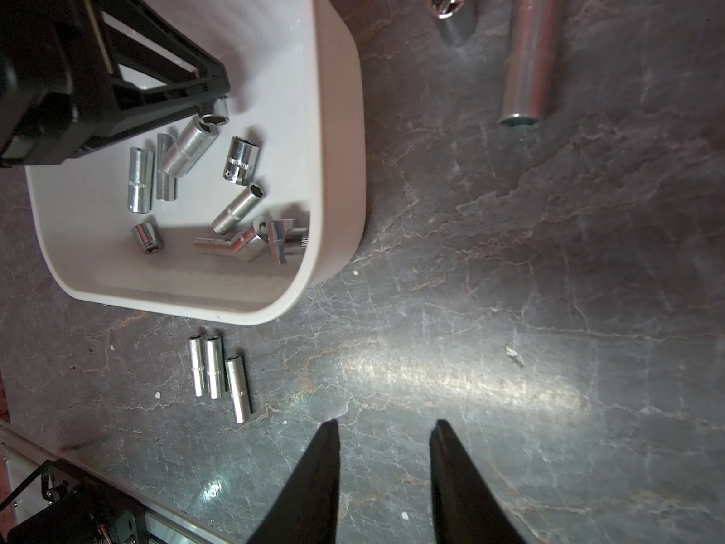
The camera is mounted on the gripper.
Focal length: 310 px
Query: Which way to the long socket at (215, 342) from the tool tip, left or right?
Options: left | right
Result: left
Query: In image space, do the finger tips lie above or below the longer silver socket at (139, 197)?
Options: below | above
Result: below
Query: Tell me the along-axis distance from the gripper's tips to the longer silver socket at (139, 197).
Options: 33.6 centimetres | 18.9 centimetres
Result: 18.9 centimetres
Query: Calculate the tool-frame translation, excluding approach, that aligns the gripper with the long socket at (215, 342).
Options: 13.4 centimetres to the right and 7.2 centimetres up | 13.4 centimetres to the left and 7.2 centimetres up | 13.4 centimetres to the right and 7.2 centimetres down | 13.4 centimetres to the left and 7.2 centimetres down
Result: 13.4 centimetres to the left and 7.2 centimetres down
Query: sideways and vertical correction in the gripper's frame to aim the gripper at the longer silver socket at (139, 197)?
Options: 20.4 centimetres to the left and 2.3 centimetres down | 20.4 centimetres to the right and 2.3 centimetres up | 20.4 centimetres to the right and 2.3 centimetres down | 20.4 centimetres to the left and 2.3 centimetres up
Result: 20.4 centimetres to the left and 2.3 centimetres up
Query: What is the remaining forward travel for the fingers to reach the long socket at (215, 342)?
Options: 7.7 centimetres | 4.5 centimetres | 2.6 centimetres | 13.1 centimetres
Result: 13.1 centimetres
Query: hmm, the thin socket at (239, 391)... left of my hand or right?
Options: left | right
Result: left
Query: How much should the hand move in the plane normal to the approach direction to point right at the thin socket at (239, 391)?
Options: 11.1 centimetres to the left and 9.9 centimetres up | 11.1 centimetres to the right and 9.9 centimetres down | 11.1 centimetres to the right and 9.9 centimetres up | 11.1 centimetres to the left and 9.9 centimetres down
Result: 11.1 centimetres to the left and 9.9 centimetres down
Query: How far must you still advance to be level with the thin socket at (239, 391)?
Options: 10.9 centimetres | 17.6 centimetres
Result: 10.9 centimetres
